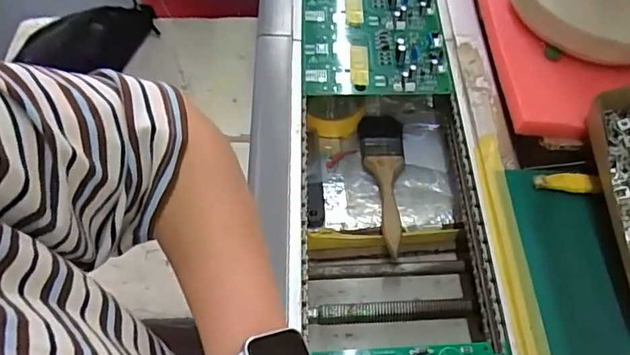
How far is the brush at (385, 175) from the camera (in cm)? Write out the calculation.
Edges: (385, 115), (393, 260)
Actual span across the line of sight ≈ 16.4 cm
Apparent span = √((393 − 385)² + (260 − 115)²) = 145 px
Focal length ≈ 490 px
Depth = focal length × actual span / apparent span = 490 × 16.4 / 145 = 55.4 cm
